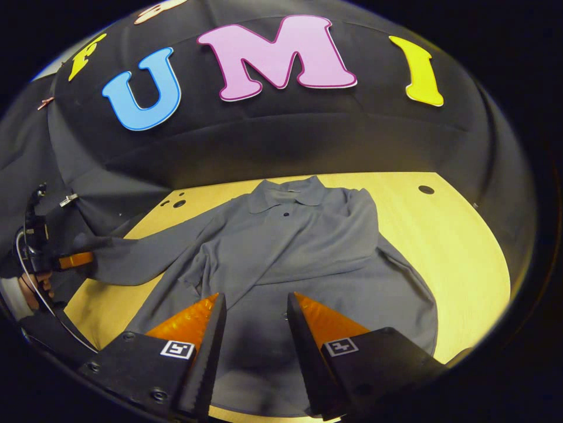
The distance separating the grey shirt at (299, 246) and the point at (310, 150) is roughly 0.379 meters.
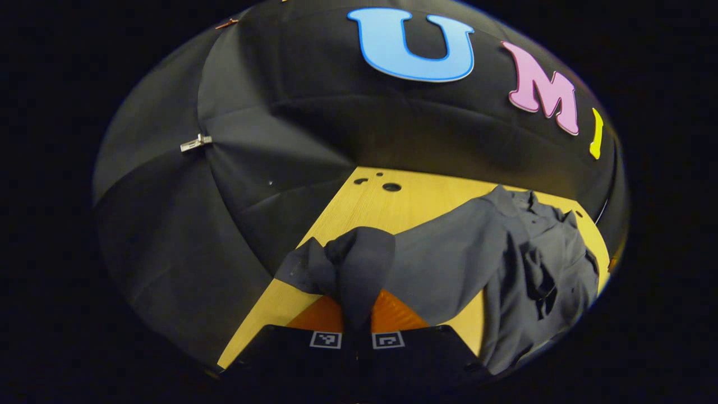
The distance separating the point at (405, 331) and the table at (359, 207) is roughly 0.385 meters.
